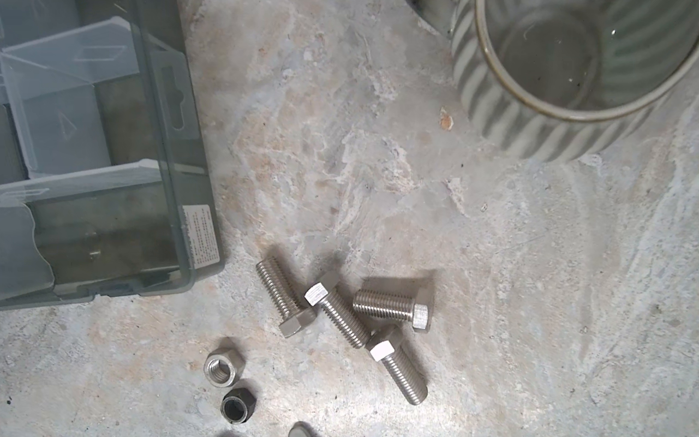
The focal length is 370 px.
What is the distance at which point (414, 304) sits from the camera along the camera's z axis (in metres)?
0.21

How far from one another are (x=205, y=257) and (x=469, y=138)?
17.5 centimetres

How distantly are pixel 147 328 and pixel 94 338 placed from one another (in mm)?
48

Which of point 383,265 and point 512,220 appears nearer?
point 512,220

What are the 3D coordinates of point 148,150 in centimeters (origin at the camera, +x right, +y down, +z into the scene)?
(-13.4, -4.0, 27.4)

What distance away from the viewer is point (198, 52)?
0.869 ft

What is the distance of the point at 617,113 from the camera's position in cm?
13.5

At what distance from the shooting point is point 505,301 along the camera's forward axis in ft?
0.72

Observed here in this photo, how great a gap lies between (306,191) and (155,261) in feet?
0.40

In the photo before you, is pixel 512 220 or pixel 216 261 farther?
pixel 216 261

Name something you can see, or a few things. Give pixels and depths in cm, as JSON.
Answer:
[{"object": "screws", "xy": [353, 318], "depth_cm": 23.4}]

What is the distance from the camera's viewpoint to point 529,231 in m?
0.22

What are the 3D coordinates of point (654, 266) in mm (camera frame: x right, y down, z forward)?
(182, 26, 198)

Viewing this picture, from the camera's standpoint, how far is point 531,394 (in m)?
0.22

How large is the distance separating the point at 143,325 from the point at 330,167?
0.18 m

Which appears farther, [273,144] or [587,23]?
[273,144]

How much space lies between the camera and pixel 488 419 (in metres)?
0.22

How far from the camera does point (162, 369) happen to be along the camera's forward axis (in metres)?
0.28
